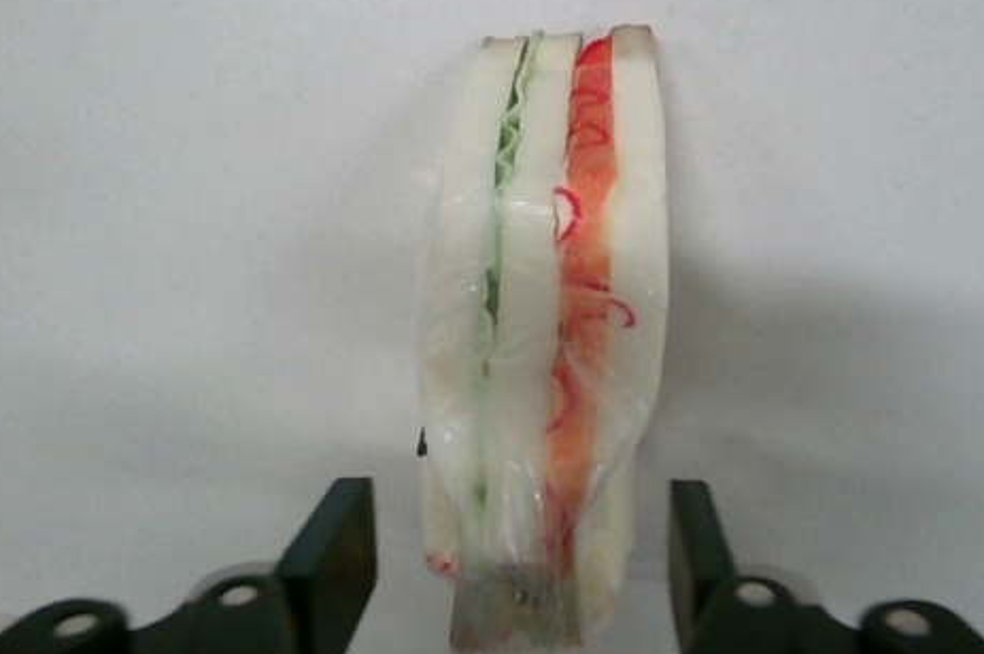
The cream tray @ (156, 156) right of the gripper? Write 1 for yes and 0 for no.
0
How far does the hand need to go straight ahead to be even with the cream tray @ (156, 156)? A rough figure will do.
8cm
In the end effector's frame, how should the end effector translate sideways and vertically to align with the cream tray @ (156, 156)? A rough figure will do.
left 11cm, up 7cm
